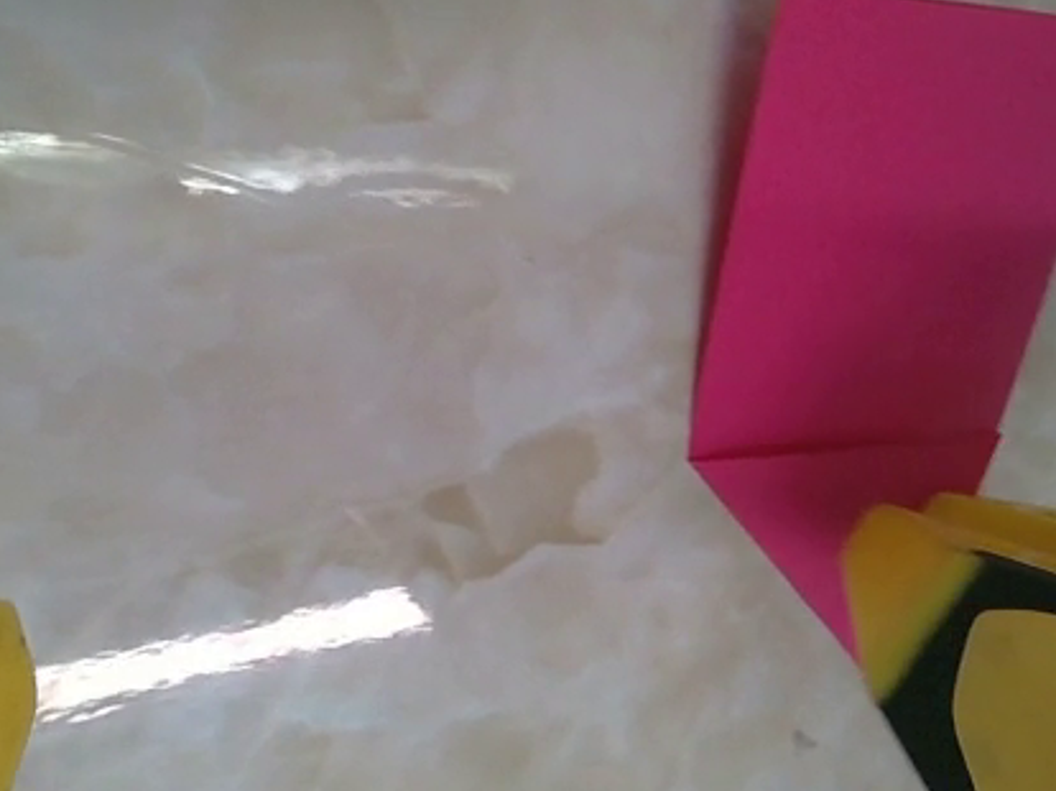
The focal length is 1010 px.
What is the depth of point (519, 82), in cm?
17.1
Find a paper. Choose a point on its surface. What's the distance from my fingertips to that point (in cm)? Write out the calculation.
Where the fingertips would meet: at (497, 655), depth ≈ 9.4 cm
Paper: at (891, 230), depth ≈ 21.7 cm
Forward = object depth - fingertip depth = 21.7 - 9.4 = 12.3 cm
Right of the fingertips ≈ 8.6 cm
Down from the fingertips ≈ -4.7 cm
Straight-line distance = √(forward² + right² + down²) = √(12.3² + 8.6² + (-4.7)²) = 15.7 cm
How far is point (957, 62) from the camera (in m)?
0.21
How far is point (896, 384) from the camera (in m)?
0.23
